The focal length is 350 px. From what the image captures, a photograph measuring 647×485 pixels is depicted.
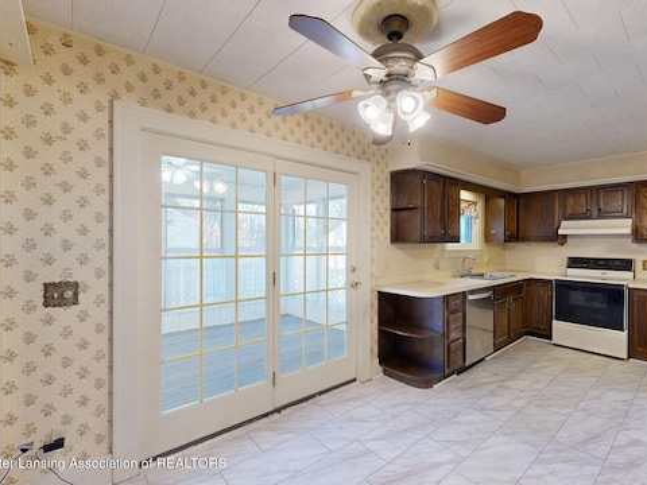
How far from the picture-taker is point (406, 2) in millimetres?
1426

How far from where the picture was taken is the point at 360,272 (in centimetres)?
328

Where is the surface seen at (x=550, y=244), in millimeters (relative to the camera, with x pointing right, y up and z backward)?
(3271, -28, -4637)

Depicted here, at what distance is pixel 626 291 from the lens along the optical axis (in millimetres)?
3483

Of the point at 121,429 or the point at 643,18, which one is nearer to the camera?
the point at 643,18

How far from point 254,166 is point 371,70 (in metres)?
1.41

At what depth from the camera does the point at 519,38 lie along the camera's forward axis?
3.57ft

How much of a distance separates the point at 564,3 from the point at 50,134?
2.55 m

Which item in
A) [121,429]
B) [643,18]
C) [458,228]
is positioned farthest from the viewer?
[458,228]

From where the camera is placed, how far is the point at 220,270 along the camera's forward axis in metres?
2.51

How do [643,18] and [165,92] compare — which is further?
[165,92]

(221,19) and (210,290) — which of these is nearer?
(221,19)

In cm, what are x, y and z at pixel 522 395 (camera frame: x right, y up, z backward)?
(173, -133, -283)

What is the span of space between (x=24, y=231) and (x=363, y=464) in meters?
2.21

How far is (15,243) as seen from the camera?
1.88 metres

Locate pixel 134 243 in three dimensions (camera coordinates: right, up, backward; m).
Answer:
(-1.08, 0.00, -2.17)

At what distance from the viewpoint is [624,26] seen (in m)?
1.53

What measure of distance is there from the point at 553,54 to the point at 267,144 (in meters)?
1.93

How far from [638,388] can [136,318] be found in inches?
160

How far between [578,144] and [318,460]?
3838 mm

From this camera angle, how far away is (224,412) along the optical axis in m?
2.54

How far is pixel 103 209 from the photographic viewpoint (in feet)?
6.91

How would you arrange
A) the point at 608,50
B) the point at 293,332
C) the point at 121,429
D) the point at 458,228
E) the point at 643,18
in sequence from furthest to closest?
the point at 458,228 > the point at 293,332 > the point at 121,429 > the point at 608,50 > the point at 643,18
